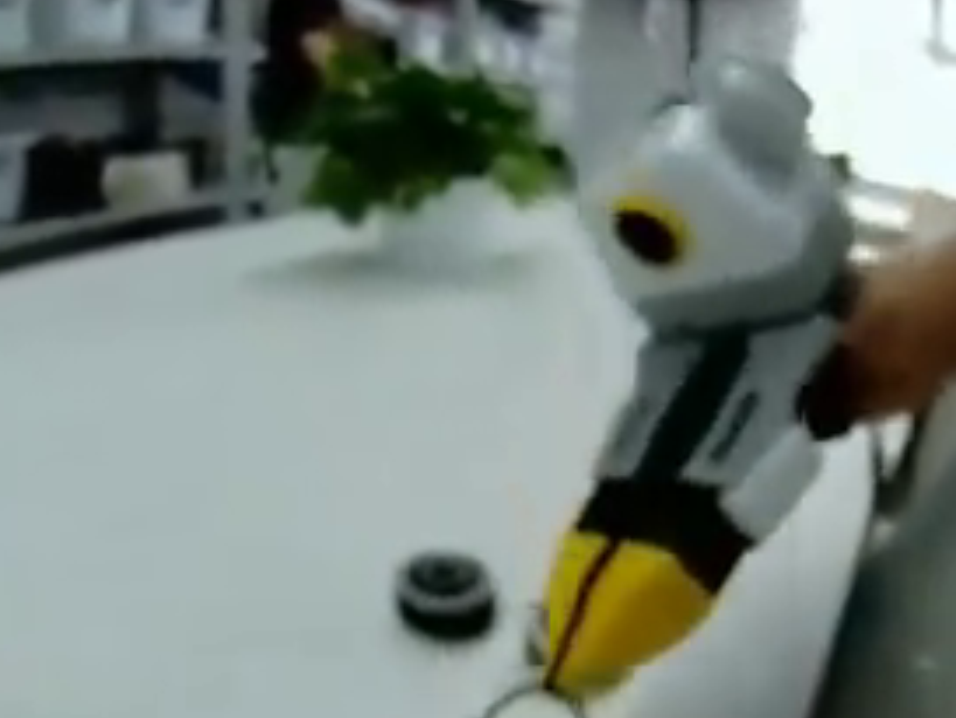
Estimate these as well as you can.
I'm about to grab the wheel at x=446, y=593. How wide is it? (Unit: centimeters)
4cm
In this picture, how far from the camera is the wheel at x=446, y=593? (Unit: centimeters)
30cm
